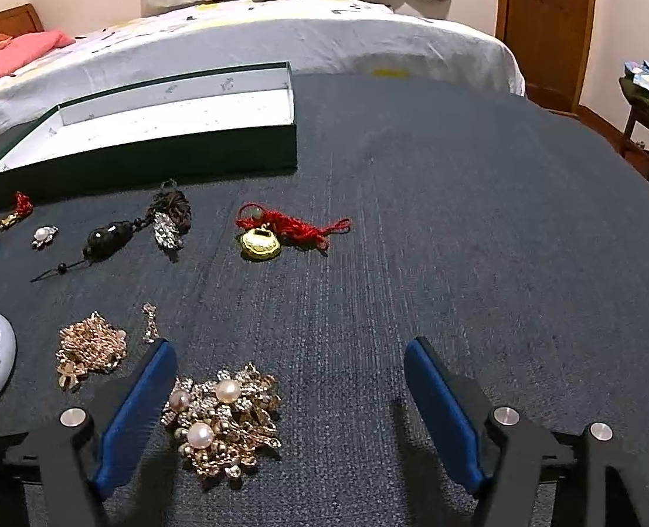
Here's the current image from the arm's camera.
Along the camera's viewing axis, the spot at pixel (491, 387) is 13.4 cm out.
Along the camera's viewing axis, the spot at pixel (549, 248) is 19.7 cm out.
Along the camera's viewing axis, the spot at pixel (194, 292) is 17.2 cm out.
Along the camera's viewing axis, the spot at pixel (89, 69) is 52.0 cm out.
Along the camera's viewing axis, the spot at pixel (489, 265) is 18.7 cm out.
